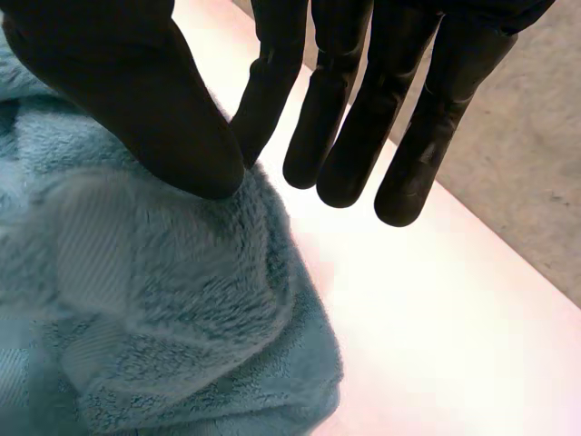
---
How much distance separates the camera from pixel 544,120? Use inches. 21.9 inches
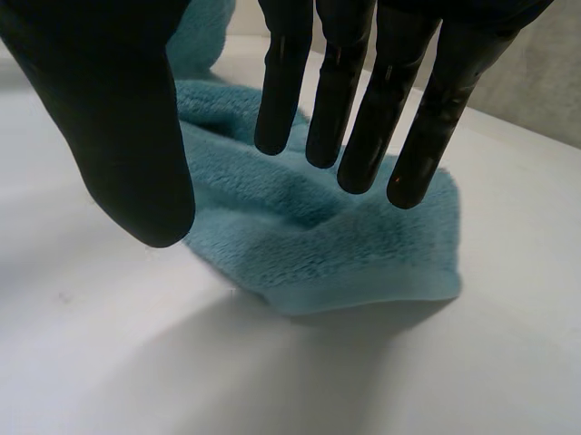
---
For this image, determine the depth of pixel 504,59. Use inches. 24.4 inches
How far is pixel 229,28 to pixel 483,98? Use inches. 22.2 inches
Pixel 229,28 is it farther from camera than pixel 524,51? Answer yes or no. yes
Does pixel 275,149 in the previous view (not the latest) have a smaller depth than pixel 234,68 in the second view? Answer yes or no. yes
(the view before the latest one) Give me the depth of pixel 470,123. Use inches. 24.1 inches
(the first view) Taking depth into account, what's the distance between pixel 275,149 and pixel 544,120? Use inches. 17.4 inches
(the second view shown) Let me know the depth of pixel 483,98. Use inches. 26.0 inches
